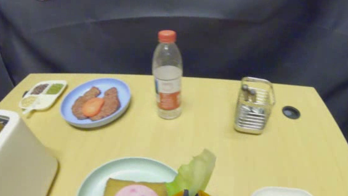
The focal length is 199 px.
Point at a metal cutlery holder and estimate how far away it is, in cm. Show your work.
Location: (254, 106)
Edges: (236, 102), (271, 110)
Apparent size = √((271 - 236)² + (110 - 102)²) = 36 px
Real size ≈ 7.6 cm
Distance from the camera = focal length · real size / apparent size = 199 · 7.6 / 36 = 42.0 cm
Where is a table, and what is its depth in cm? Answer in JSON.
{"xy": [337, 176], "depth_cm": 32.5}
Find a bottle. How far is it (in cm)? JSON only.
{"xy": [167, 76], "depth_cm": 39.5}
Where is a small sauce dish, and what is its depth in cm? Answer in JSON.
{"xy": [42, 93], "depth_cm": 51.9}
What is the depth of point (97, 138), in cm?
41.9
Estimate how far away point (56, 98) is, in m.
0.531
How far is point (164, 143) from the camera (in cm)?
41.8
